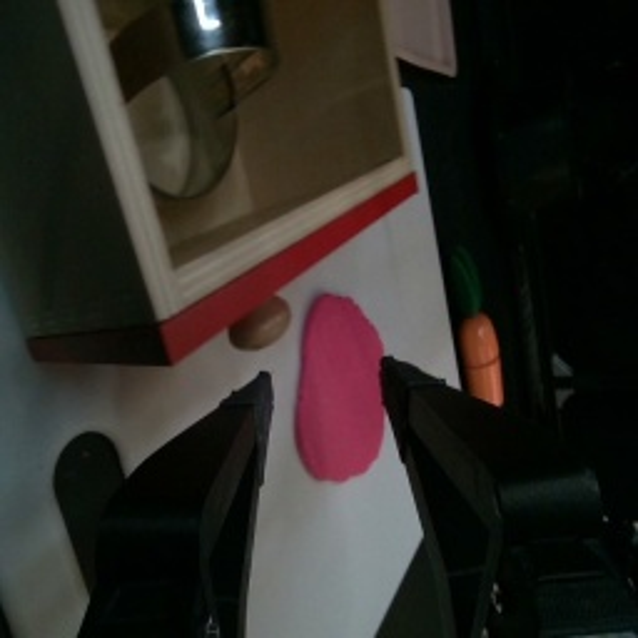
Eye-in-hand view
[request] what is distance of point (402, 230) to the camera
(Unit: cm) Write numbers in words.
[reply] Thirty-two centimetres
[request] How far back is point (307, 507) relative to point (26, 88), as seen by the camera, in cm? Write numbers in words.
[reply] Fourteen centimetres
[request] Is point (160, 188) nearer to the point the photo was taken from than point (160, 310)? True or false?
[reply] False
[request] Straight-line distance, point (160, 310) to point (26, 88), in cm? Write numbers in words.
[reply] Four centimetres
